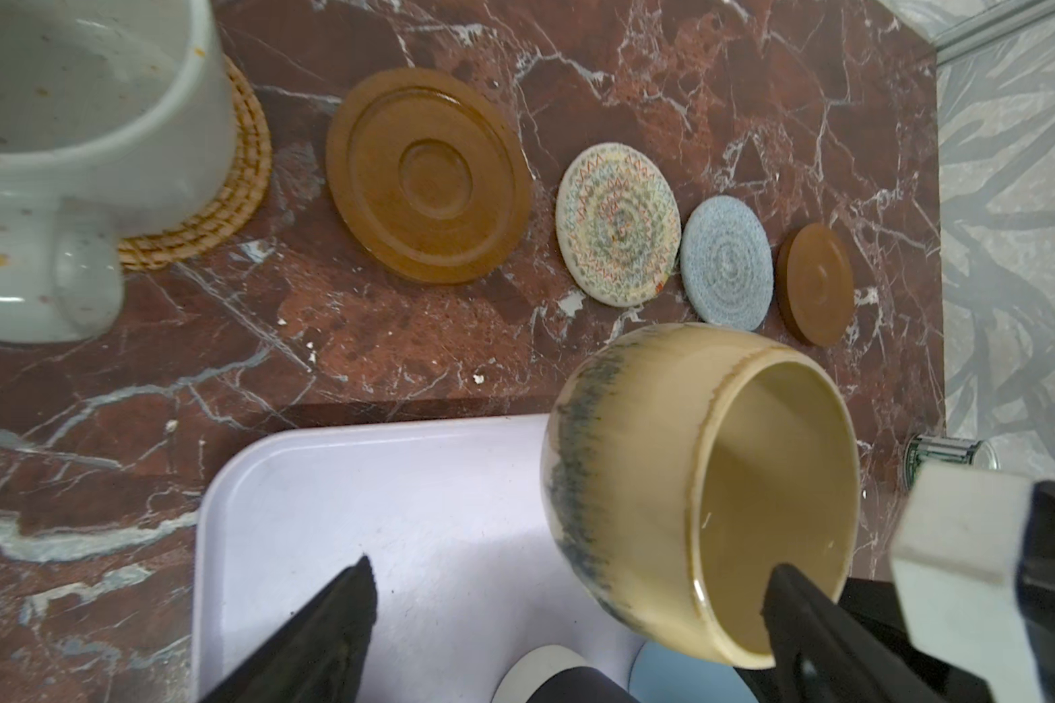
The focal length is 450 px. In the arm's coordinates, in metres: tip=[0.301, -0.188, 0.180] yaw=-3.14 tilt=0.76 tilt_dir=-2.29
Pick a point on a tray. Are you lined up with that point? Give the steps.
Tray: at (378, 491)
Going straight down, the gripper lands at: (399, 459)
Offset right in the picture ≈ -0.009 m
Offset up in the picture ≈ -0.014 m
Picture right, in the arm's axes = (cos(yaw), sin(yaw)) = (cos(-3.14), sin(-3.14)) = (-1.000, -0.002)
Picture up, in the arm's axes = (-sin(yaw), cos(yaw)) = (0.002, -1.000)
Move = offset right × picture right + offset up × picture up = -0.009 × (-1.000, -0.002) + (-0.014) × (0.002, -1.000) = (0.009, 0.014) m
Target = tip + move = (0.301, -0.188) + (0.009, 0.014) = (0.310, -0.174) m
Length of the move = √(0.009² + 0.014²) = 0.017 m
Lined up (within 0.02 m)? 0.017 < 0.02, so yes
